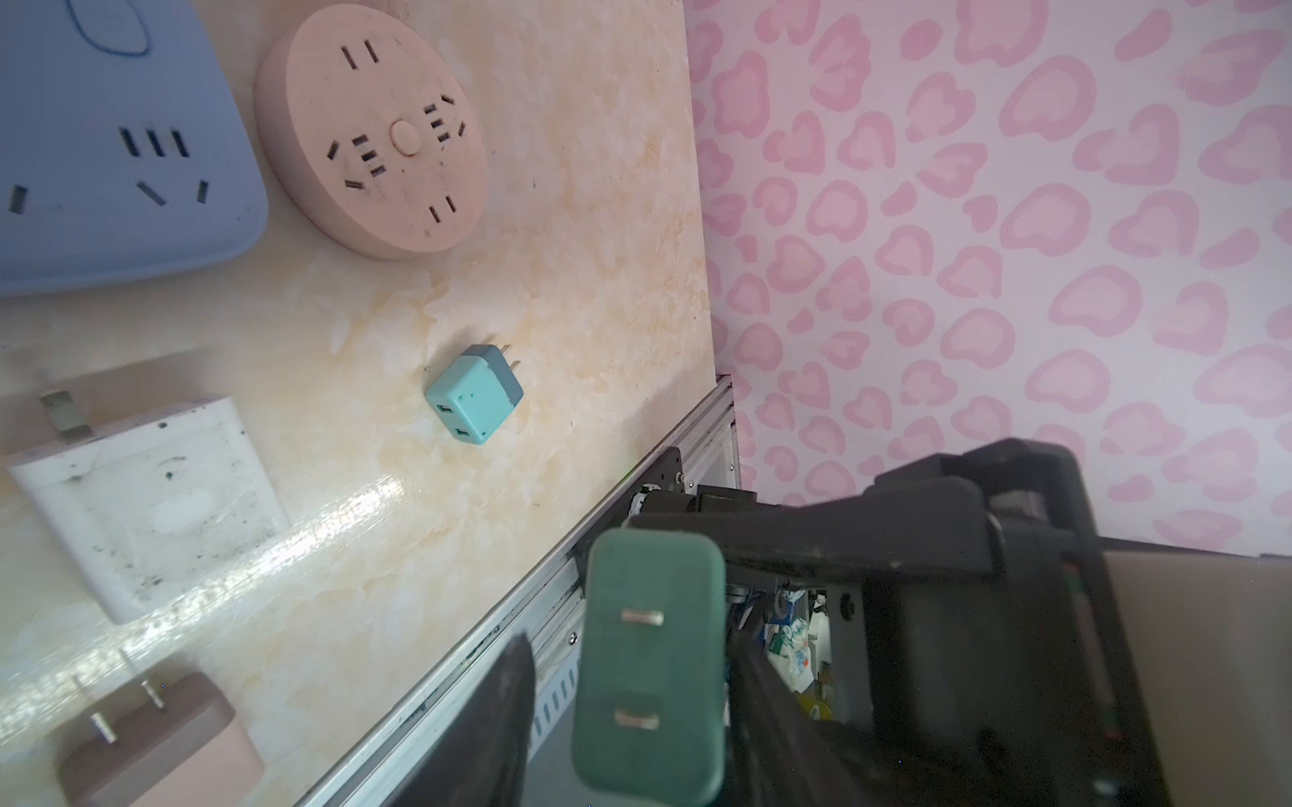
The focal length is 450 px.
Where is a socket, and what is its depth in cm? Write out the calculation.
Location: (370, 127)
Edges: (288, 192), (456, 81)
Size in pixels = √((456 - 288)² + (192 - 81)²) = 201 px
True size ≈ 10.2 cm
Depth = focal length · true size / size in pixels = 450 · 10.2 / 201 = 22.8 cm
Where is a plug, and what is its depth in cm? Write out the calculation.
Location: (473, 396)
Edges: (453, 363), (507, 416)
Size in pixels = √((507 - 453)² + (416 - 363)²) = 76 px
True size ≈ 4.4 cm
Depth = focal length · true size / size in pixels = 450 · 4.4 / 76 = 26.1 cm
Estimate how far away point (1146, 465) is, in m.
0.509
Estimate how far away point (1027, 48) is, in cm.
44.9
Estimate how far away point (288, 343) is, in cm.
20.9
